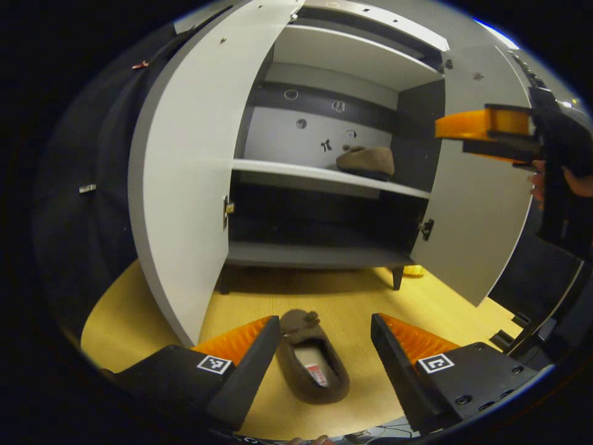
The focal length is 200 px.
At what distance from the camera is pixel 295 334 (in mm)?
284

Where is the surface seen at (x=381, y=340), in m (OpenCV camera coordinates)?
(0.054, 0.090, 0.102)

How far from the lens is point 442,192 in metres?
0.36

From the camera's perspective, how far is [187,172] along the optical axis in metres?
0.17

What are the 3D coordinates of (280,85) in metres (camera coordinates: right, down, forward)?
(-0.074, -0.504, 0.498)

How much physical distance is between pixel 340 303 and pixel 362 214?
388mm

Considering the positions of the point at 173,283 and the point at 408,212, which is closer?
the point at 173,283

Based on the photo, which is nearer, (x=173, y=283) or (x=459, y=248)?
(x=173, y=283)

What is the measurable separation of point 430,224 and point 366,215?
12.02 inches

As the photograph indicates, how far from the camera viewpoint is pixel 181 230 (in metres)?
0.17

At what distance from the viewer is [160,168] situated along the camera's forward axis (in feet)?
0.39

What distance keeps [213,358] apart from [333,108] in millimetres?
707

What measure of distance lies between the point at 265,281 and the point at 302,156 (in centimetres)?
44.0

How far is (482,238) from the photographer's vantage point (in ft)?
0.79

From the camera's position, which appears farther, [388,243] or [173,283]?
[388,243]

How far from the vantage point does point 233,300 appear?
40.0cm

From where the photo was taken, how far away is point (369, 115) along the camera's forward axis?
21.92 inches
